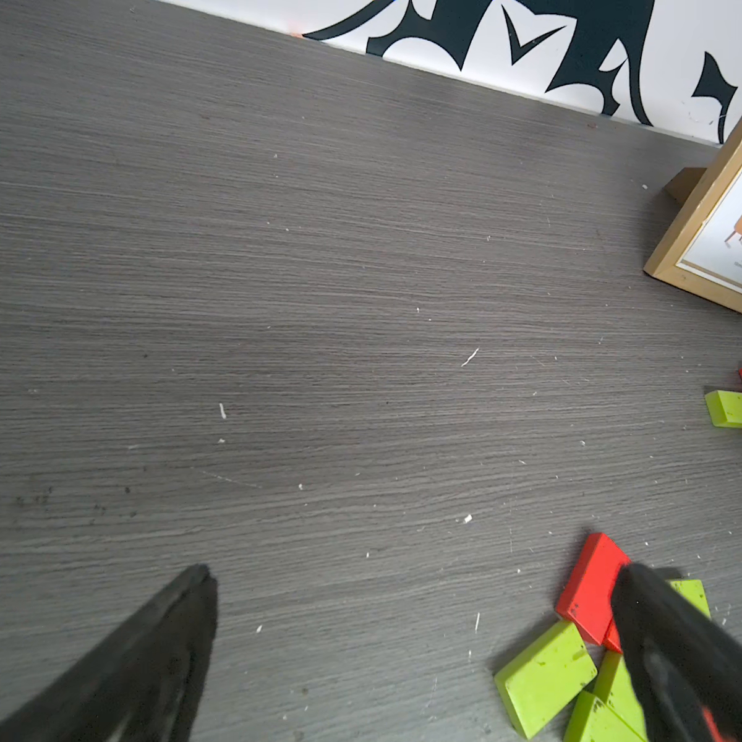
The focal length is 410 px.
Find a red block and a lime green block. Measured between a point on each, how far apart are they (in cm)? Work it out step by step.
Red block: pixel (584, 604), depth ≈ 27.2 cm
Lime green block: pixel (543, 678), depth ≈ 24.7 cm
Difference in the image plane ≈ 4.5 cm
Depth difference = 27.2 - 24.7 = 2.5 cm
Total distance = sqrt(difference in the image plane^2 + depth difference^2) = sqrt(4.5^2 + 2.5^2) = 5.1 cm
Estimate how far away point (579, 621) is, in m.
0.267
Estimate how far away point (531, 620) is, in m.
0.272
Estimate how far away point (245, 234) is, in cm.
32.5
